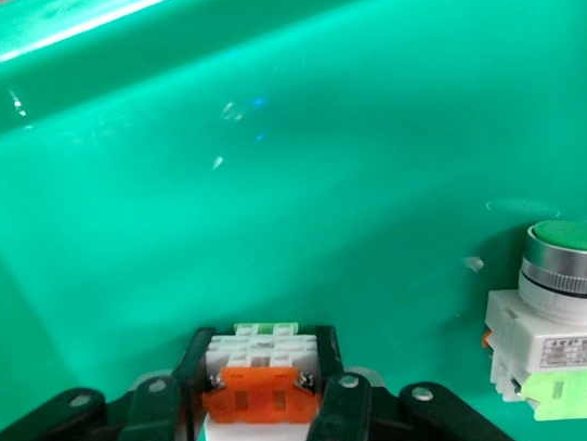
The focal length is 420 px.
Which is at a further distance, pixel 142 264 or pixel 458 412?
pixel 142 264

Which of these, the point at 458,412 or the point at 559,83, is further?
the point at 559,83

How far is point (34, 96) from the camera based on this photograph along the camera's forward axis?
120 mm

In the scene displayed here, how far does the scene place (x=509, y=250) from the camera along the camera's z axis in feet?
0.506

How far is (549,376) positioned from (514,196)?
6.0cm

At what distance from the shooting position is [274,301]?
0.513 feet

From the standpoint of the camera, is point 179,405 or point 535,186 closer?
point 179,405

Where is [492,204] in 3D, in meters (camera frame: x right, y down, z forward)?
(0.070, -0.006, 0.148)

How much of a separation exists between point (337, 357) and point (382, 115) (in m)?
0.080

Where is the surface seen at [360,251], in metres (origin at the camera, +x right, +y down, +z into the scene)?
(0.024, 0.011, 0.152)

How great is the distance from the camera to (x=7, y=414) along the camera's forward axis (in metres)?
0.140

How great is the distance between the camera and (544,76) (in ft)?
0.441

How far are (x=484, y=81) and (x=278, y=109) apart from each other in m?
0.067

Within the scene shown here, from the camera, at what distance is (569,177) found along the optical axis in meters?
0.146

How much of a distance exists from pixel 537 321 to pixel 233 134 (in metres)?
0.117

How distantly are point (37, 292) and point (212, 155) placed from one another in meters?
0.082

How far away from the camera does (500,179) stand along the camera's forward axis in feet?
0.476

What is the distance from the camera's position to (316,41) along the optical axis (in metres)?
0.128

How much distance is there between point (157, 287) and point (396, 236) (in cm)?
8.8

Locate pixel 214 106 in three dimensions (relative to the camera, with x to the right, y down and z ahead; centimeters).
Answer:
(-2.5, -3.6, 13.3)

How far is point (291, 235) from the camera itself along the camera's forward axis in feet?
0.487
